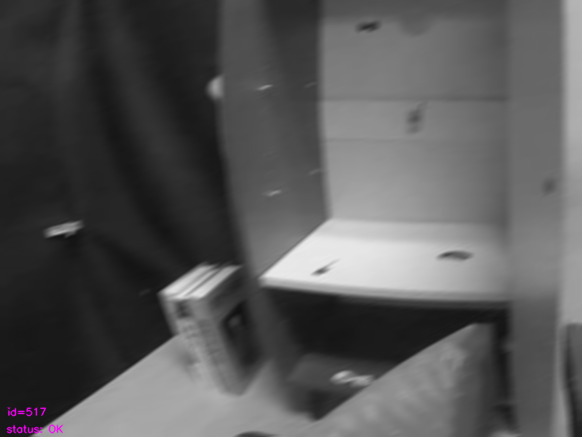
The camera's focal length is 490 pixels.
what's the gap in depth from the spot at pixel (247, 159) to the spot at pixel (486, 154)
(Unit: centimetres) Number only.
12
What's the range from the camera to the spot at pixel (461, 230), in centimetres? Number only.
75
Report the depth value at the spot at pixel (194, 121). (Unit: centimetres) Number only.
107
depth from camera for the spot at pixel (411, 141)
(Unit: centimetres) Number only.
80
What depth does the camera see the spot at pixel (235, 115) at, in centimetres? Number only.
59
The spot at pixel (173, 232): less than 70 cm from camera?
No.
